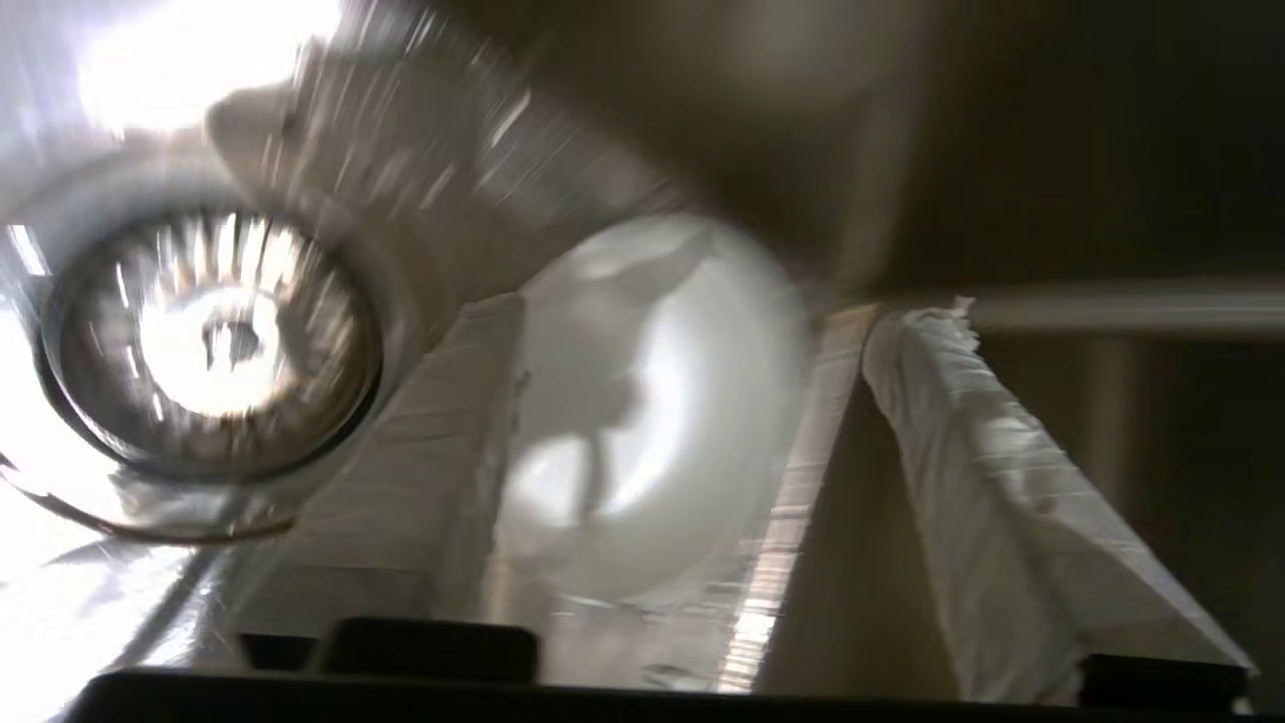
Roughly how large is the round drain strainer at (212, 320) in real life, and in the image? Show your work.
Actual span ≈ 8.0 cm
Edge pixels: (212, 214), (212, 473)
Span in pixels = 473 − 214 = 259 px
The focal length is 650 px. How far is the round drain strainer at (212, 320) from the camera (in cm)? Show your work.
Depth = focal length × actual span ÷ span in pixels = 650 × 8.0 ÷ 259 = 20.1 cm
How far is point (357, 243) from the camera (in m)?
0.22
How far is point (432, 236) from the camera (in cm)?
22.9
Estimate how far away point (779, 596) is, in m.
0.30
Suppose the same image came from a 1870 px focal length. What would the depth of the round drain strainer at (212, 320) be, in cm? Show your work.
Depth = focal length × actual span ÷ span in pixels = 1870 × 8.0 ÷ 259 = 57.8 cm
